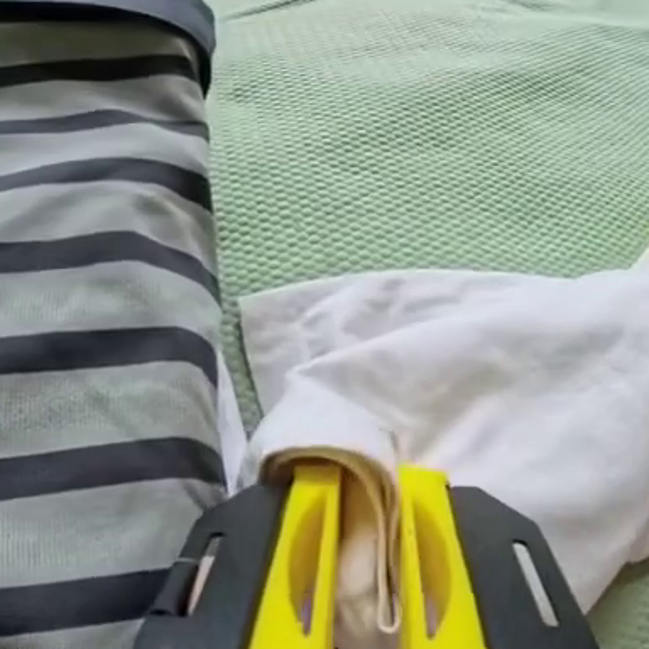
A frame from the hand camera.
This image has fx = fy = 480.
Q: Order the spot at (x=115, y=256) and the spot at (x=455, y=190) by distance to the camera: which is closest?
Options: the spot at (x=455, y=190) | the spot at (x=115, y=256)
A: the spot at (x=115, y=256)
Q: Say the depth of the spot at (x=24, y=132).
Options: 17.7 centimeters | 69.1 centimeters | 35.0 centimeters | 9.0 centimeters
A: 17.7 centimeters
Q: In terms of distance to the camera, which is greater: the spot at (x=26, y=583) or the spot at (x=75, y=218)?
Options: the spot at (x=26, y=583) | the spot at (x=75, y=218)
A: the spot at (x=75, y=218)
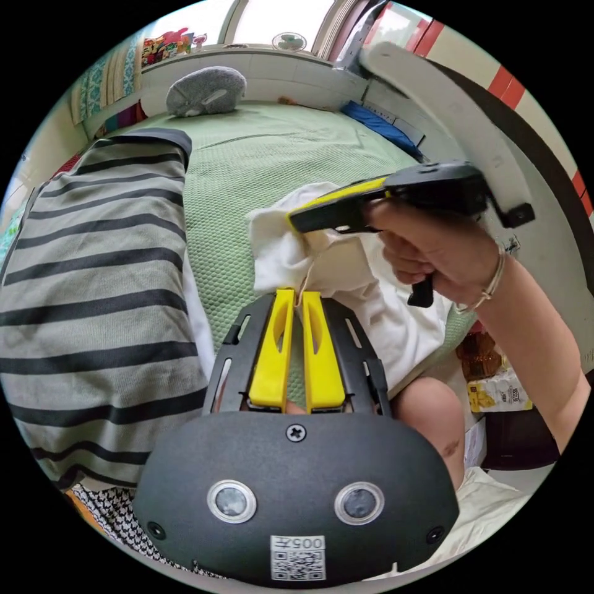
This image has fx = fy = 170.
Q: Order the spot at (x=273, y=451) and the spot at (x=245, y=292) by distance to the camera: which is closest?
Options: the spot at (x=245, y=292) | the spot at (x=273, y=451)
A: the spot at (x=273, y=451)
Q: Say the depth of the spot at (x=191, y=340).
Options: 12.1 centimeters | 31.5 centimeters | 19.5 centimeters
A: 12.1 centimeters
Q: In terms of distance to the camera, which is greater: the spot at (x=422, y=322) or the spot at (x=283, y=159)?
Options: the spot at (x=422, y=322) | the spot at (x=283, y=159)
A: the spot at (x=283, y=159)
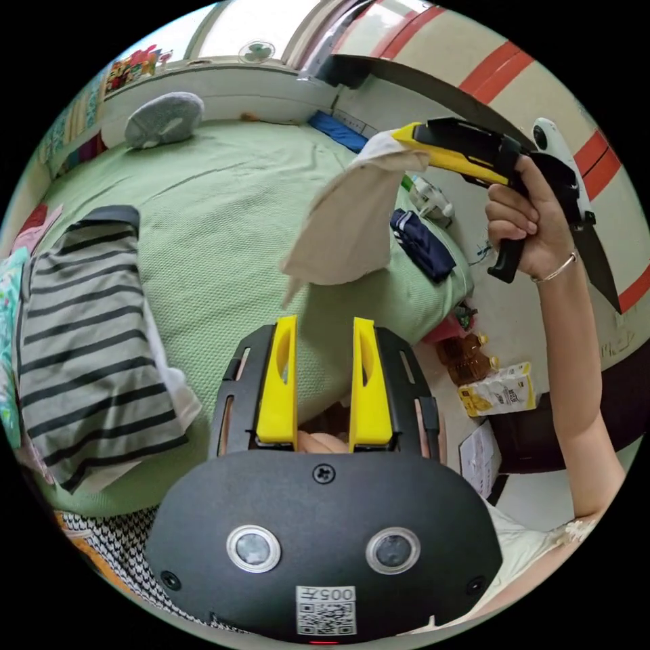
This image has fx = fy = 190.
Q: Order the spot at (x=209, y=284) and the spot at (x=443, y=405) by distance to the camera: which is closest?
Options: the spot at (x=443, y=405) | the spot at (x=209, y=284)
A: the spot at (x=209, y=284)
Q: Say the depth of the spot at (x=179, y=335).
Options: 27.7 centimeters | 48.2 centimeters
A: 27.7 centimeters
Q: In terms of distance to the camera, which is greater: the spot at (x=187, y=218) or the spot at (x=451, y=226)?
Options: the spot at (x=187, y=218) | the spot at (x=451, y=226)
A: the spot at (x=451, y=226)
